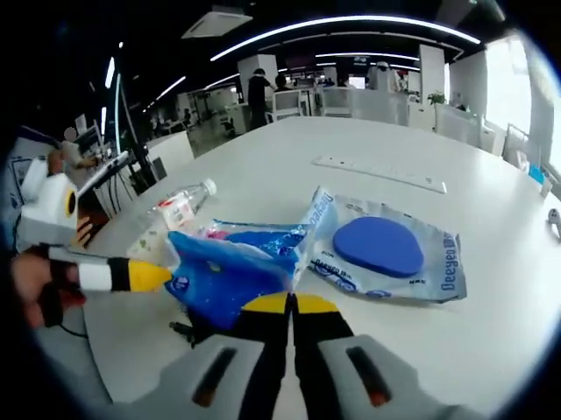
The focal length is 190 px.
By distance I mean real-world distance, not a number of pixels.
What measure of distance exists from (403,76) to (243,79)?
16.153ft

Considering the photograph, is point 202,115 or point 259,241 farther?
point 202,115

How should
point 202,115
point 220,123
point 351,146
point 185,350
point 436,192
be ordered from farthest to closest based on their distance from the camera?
point 202,115 → point 220,123 → point 351,146 → point 436,192 → point 185,350

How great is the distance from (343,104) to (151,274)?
2.588m

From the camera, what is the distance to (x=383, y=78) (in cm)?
164.5

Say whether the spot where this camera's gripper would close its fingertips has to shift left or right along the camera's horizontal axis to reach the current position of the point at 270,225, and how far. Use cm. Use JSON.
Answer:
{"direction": "left", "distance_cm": 2.8}

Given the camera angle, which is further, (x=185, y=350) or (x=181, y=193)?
(x=181, y=193)

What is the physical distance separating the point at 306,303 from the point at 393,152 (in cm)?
47.6

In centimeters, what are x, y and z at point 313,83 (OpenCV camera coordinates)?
(48.0, -246.8, 285.7)

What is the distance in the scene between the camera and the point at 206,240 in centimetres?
14.7

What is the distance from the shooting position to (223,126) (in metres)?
4.431

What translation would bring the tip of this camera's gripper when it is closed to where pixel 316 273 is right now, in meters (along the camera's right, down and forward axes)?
(0.020, 0.010, 0.061)

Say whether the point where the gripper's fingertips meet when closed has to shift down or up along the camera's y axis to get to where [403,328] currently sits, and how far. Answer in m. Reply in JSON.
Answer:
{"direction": "down", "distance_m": 0.052}

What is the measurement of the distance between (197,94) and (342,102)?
15.861 ft

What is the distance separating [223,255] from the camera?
0.460 feet

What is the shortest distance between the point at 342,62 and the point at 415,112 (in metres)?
1.414

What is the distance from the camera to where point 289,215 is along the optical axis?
27.2cm

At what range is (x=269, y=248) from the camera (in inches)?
5.86

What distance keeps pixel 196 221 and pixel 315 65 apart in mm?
3576

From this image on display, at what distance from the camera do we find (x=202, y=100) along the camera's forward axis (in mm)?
4563

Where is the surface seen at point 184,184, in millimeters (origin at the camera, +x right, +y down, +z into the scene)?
(-277, -76, 432)

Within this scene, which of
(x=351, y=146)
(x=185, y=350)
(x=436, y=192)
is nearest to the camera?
(x=185, y=350)

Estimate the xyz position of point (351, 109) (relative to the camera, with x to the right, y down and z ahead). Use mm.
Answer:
(460, -744, 1121)

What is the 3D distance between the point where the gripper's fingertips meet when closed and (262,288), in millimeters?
31

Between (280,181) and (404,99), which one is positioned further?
(404,99)

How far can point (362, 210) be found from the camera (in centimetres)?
23.6

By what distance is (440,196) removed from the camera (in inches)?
10.07
